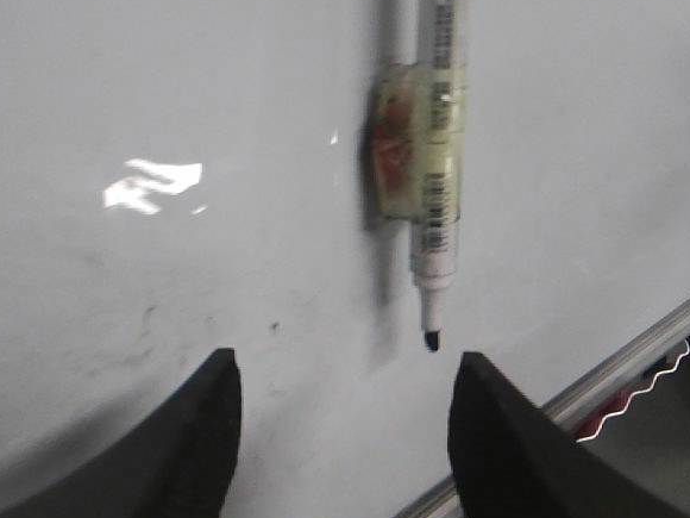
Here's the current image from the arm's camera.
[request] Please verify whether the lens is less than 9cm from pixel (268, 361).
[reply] no
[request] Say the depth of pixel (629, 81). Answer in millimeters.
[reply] 252mm
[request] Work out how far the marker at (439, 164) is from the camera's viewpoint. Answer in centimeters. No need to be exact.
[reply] 16cm
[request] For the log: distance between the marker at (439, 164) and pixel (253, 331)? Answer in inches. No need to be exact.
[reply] 3in
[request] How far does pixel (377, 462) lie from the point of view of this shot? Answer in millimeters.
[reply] 206mm
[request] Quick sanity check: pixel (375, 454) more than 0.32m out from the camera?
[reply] no
